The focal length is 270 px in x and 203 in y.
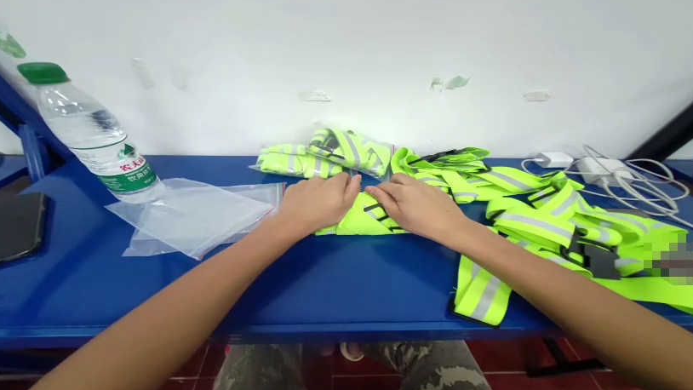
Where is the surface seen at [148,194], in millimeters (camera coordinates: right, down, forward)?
(-285, 0, 372)

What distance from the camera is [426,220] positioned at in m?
0.294

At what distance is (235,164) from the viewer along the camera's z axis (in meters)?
0.505

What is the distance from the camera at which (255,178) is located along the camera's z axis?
49.4cm

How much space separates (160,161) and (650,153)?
39.07 inches

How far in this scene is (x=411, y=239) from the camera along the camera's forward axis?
34.7 centimetres

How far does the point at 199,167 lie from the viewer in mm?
510

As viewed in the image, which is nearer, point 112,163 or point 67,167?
point 112,163

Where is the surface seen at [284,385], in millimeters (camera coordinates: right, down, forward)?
(-98, 397, 403)

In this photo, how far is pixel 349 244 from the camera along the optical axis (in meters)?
0.355

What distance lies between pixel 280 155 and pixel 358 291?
0.987 ft

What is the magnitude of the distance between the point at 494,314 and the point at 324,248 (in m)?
0.203

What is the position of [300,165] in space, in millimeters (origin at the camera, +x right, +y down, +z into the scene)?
(-77, -65, 440)

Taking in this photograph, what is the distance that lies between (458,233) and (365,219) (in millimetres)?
109

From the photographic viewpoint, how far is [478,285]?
28.4 cm

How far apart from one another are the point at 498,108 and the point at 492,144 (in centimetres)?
10.0

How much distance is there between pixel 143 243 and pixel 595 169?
0.729 meters

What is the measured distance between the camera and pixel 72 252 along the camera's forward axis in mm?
660

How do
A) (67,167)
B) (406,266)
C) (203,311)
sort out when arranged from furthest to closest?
(67,167), (406,266), (203,311)

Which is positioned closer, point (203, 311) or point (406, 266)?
point (203, 311)

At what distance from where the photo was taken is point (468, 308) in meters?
0.258

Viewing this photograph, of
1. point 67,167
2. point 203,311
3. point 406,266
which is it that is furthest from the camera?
point 67,167
